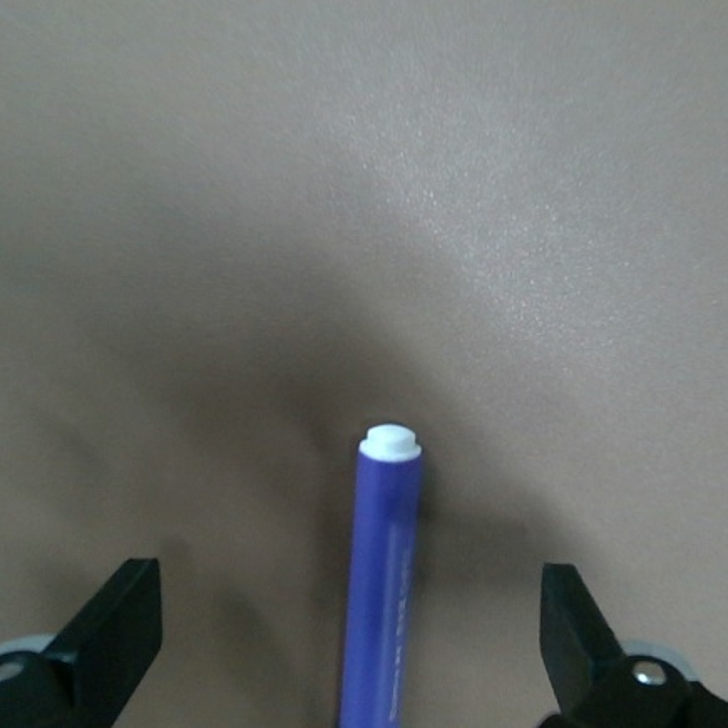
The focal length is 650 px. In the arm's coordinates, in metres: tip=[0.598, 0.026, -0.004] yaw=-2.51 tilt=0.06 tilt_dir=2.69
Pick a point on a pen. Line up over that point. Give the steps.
Pen: at (380, 586)
Where the gripper would land: (352, 578)
Error right in the image ≈ 0.006 m
Error up in the image ≈ 0.000 m
Image right, in the arm's axes = (cos(yaw), sin(yaw)) = (cos(-2.51), sin(-2.51)) = (-0.807, -0.590)
Image up, in the arm's axes = (-sin(yaw), cos(yaw)) = (0.590, -0.807)
Move = error right × image right + error up × image up = 0.006 × (-0.807, -0.590) + 0.000 × (0.590, -0.807) = (-0.005, -0.004) m
New position = tip + move = (0.598, 0.026) + (-0.005, -0.004) = (0.593, 0.022) m
Distance to move = √((-0.005)² + (-0.004)²) = 0.006 m
Lined up to begin with (within 0.02 m)? 0.006 < 0.02, so yes
